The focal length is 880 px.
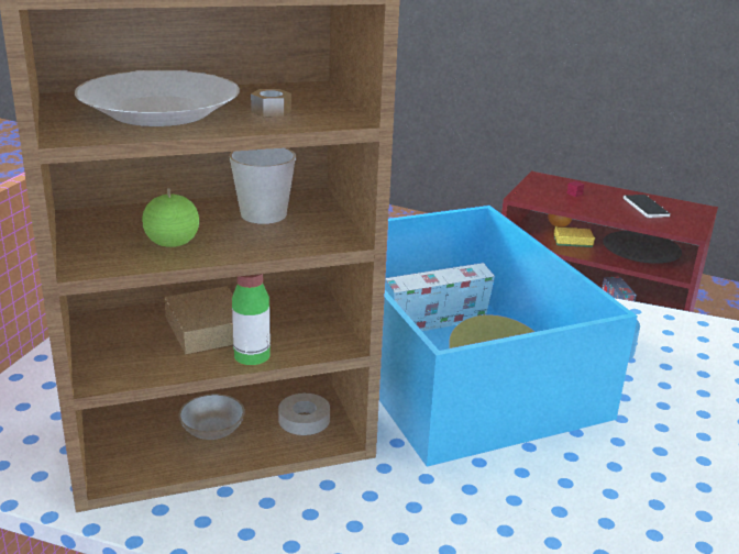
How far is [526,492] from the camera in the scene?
3.588 ft

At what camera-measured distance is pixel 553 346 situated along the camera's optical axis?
1.12 meters

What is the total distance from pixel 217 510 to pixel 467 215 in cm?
66.7

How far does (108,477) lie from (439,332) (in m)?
0.58

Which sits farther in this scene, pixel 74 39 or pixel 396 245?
pixel 396 245

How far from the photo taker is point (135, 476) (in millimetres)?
1073

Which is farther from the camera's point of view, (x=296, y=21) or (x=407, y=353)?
(x=407, y=353)

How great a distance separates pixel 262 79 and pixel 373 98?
0.19 m

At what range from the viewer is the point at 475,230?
4.883 feet

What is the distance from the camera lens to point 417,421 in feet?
3.73

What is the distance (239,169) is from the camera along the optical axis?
102.3 cm

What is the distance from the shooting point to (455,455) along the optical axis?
1.14 m

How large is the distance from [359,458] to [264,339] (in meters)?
0.22

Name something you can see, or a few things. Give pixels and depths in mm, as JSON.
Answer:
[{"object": "bottle", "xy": [251, 320], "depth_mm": 1013}, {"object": "nut", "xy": [271, 102], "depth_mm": 951}, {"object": "bowl", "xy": [211, 416], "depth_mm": 1179}]

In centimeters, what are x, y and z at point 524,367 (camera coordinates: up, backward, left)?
(-11.6, -112.1, -19.8)

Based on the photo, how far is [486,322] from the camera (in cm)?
132.8

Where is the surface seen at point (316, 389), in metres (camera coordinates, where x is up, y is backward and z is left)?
(-0.161, -1.252, 0.076)

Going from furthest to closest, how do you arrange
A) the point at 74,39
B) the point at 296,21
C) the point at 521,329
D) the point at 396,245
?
the point at 396,245
the point at 521,329
the point at 296,21
the point at 74,39
